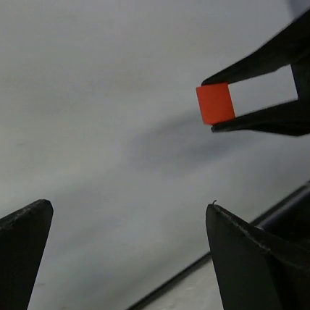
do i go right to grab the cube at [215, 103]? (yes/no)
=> yes
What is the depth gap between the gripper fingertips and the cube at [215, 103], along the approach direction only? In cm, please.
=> around 9.5cm
